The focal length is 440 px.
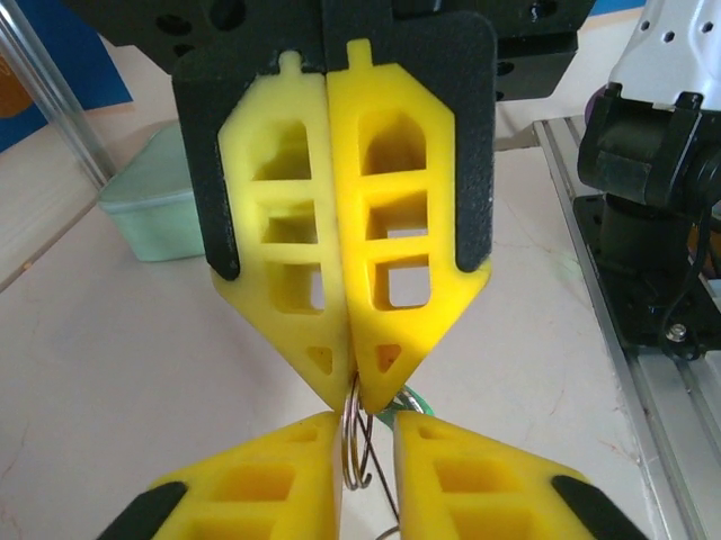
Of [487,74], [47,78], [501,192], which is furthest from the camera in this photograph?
[47,78]

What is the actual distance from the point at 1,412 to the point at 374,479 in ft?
1.21

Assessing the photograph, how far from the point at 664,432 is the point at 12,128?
86.2cm

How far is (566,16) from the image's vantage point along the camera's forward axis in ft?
0.30

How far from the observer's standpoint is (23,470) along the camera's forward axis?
1.169 ft

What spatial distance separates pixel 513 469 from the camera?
67 mm

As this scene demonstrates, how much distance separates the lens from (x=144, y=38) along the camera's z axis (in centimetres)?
9.0

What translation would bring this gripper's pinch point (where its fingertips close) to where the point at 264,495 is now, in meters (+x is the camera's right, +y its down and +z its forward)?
(-0.018, 0.003, -0.020)

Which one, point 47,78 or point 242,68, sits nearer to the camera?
point 242,68

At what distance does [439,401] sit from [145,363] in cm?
28.0

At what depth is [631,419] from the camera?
284 millimetres

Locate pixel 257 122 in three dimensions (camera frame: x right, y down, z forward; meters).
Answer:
(-0.017, -0.024, 0.072)

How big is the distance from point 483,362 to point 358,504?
0.450 ft

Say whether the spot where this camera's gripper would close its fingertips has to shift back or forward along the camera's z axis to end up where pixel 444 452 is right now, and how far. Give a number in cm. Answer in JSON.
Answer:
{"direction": "back", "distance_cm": 2.1}

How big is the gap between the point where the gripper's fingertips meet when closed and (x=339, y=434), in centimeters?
0.9

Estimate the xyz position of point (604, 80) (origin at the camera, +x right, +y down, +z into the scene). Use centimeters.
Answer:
(32.2, -25.0, 58.0)

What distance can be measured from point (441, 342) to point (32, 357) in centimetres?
42.9

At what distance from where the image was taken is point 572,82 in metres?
0.59

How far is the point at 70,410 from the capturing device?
0.40 meters

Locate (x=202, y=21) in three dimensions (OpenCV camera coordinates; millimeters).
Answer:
(-31, -48, 86)

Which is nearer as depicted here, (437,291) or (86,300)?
(437,291)

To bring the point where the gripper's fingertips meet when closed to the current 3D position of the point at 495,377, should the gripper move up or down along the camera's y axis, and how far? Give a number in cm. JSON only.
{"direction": "down", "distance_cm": 4.5}

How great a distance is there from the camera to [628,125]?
0.951 feet

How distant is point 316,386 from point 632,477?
10.23 inches

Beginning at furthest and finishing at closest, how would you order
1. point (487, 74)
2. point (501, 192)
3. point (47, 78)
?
point (47, 78) → point (501, 192) → point (487, 74)

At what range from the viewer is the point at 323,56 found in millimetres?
69

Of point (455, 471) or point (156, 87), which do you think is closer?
point (455, 471)
